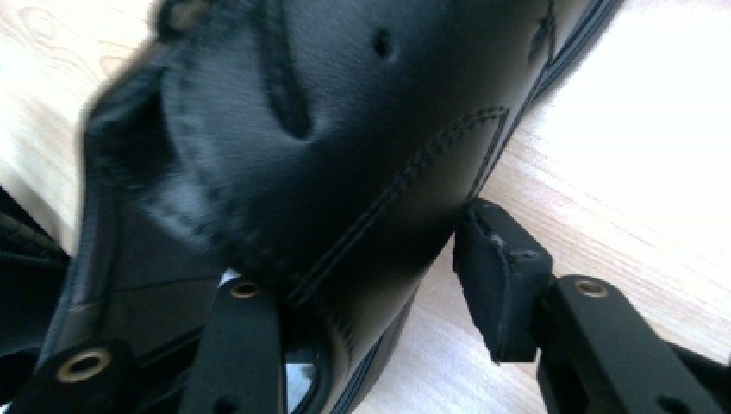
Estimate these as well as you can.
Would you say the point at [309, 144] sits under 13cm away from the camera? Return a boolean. True
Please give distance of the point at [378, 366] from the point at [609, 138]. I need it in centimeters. 11.8cm
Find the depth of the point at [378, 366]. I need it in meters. 0.152m
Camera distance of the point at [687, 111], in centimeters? 11.1cm
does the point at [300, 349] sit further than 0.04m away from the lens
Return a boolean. True
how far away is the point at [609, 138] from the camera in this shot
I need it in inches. 4.7in
